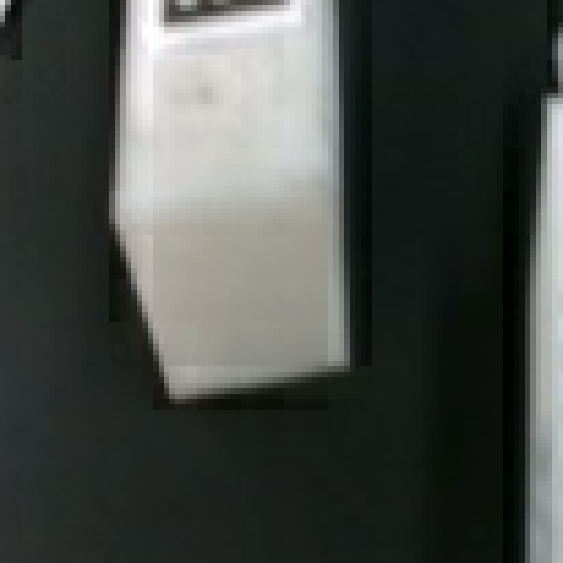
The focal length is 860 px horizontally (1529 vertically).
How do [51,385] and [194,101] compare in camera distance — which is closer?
[194,101]

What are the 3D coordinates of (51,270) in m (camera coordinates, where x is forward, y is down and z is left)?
(0.161, -0.001, 0.041)

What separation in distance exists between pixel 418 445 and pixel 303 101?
0.123 feet

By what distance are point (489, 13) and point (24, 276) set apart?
0.091 metres

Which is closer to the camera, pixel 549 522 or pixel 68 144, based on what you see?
pixel 549 522

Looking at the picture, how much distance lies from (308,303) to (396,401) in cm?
1.9

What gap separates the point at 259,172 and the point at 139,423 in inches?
1.55

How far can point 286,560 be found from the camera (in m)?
0.136

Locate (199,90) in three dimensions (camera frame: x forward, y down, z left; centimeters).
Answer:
(13.0, -1.6, 1.2)

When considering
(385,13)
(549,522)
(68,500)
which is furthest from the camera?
(385,13)

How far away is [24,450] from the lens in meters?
0.150

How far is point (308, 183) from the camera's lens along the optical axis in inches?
4.80

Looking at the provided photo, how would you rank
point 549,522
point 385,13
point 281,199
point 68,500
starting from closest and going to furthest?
1. point 549,522
2. point 281,199
3. point 68,500
4. point 385,13

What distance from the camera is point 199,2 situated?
0.446 feet

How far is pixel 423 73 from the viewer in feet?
0.533

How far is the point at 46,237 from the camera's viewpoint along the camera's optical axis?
16.4 cm

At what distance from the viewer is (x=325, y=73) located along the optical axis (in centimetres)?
12.9

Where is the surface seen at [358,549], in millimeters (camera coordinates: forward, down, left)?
(135, 24, -12)

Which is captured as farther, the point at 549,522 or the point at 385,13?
the point at 385,13

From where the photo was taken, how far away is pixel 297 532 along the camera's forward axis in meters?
0.137

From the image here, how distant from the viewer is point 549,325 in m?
0.109

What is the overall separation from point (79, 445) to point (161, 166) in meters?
0.037
